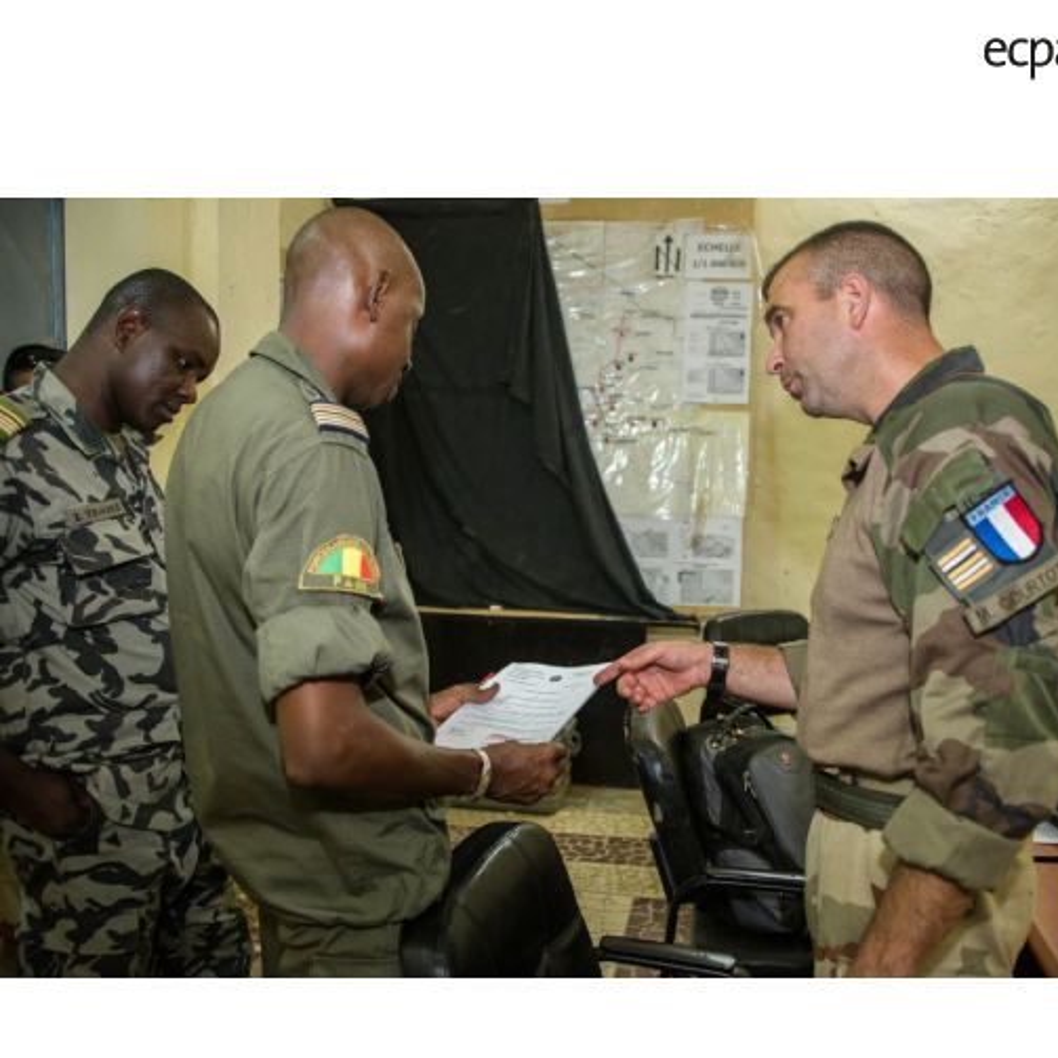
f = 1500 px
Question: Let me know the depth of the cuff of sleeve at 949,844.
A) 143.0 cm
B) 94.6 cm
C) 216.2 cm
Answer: A

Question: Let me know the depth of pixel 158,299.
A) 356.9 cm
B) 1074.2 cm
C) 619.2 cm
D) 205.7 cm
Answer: D

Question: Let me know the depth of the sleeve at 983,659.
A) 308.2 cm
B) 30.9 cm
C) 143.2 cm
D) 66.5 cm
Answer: C

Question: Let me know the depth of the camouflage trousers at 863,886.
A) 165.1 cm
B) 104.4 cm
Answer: A

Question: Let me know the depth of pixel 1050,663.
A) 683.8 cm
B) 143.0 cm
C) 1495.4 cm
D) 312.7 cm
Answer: B

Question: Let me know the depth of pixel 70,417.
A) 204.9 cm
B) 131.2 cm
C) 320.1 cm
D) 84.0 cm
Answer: A

